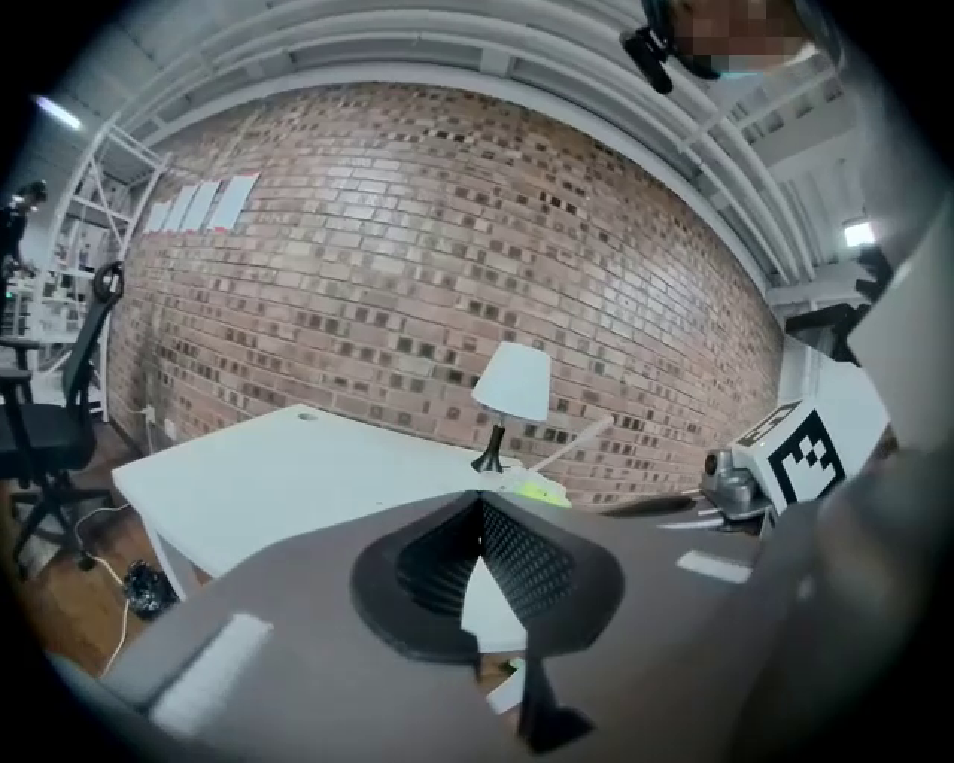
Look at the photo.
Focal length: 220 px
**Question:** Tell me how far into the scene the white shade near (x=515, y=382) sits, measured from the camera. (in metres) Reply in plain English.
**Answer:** I'd estimate 0.532 m.

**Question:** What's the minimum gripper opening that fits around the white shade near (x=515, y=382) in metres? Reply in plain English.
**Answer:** Around 0.169 m, I'd say.

